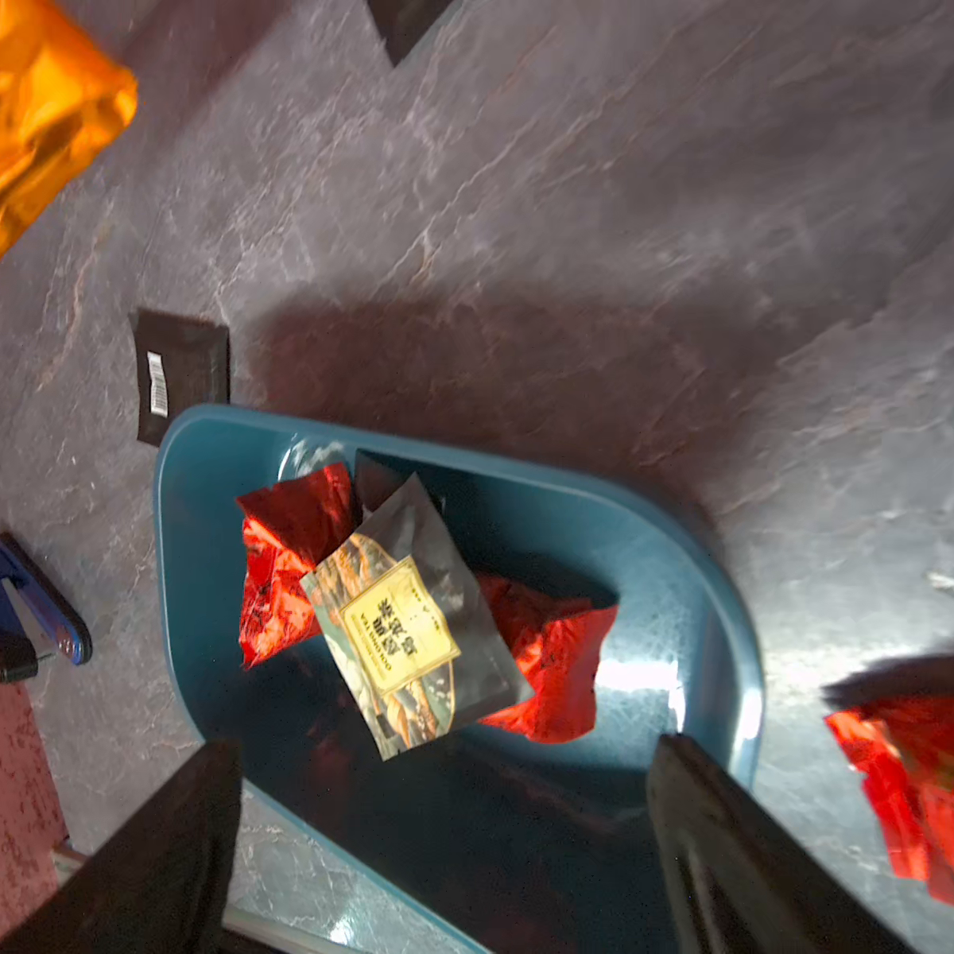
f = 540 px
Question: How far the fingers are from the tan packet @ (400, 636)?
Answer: 105 millimeters

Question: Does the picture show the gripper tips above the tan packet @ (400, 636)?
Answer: no

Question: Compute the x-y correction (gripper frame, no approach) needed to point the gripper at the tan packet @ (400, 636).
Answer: left 16 millimeters, down 53 millimeters

